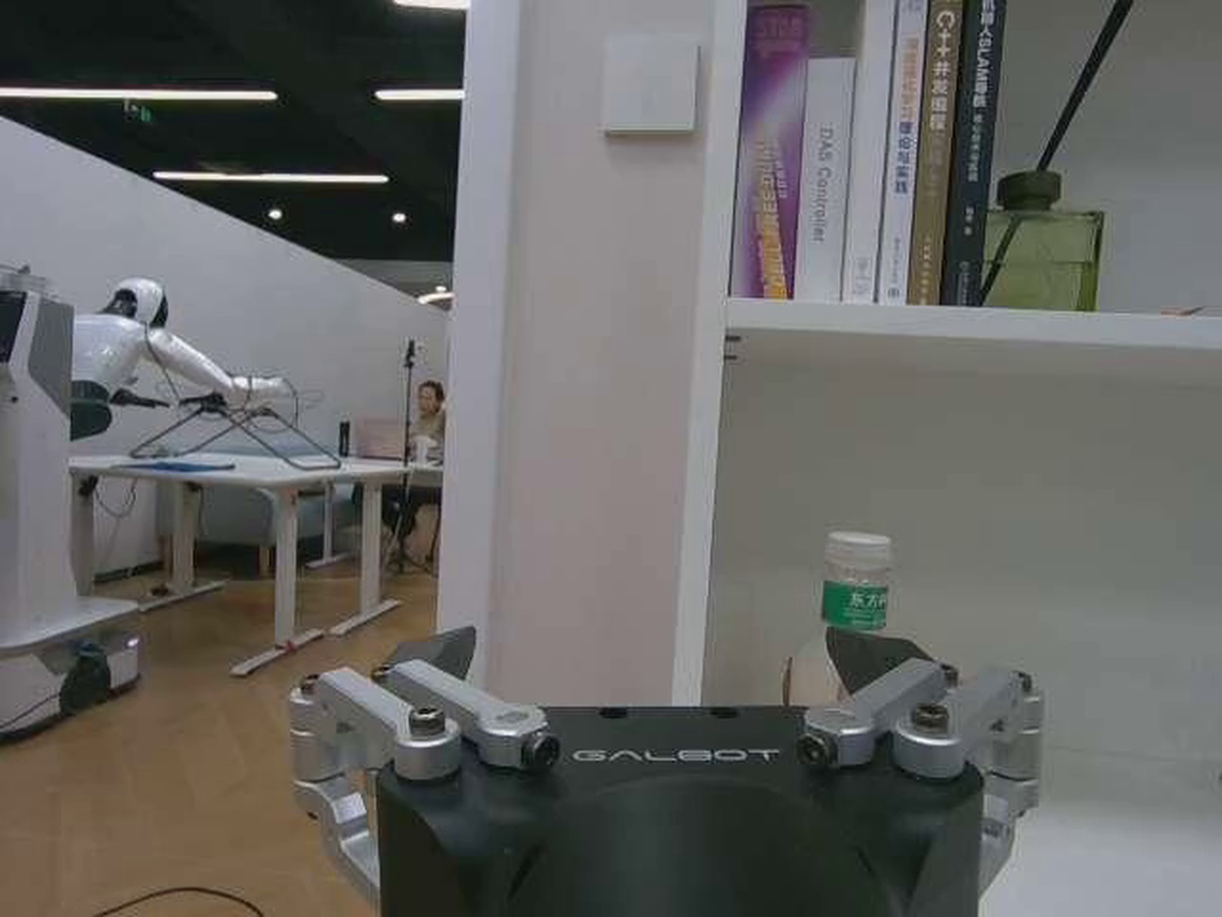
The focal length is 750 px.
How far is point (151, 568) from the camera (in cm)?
423.5
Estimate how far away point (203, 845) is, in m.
1.71
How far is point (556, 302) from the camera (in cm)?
72.3
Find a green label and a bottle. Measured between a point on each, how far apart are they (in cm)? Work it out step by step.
Green label: pixel (850, 606), depth ~ 46.7 cm
Bottle: pixel (854, 558), depth ~ 46.8 cm
Offset in the image plane ~ 3.0 cm
Depth offset = 46.8 - 46.7 = 0.1 cm
Total distance = sqrt(offset in the image plane**2 + depth offset**2) = sqrt(3.0**2 + 0.1**2) = 3.0 cm
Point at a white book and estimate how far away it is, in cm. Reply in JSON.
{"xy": [829, 75], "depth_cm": 49.3}
